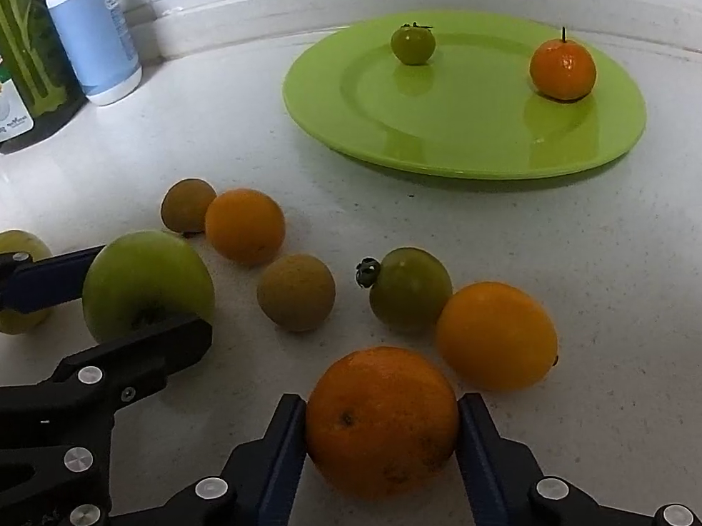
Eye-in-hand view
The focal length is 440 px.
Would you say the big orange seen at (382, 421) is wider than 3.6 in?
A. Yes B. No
B
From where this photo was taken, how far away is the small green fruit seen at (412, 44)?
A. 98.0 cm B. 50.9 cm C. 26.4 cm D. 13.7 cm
C
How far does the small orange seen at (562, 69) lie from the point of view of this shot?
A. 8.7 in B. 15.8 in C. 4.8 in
A
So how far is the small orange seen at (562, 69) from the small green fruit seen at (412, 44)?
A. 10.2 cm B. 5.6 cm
A
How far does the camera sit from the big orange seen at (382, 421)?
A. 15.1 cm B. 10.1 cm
B
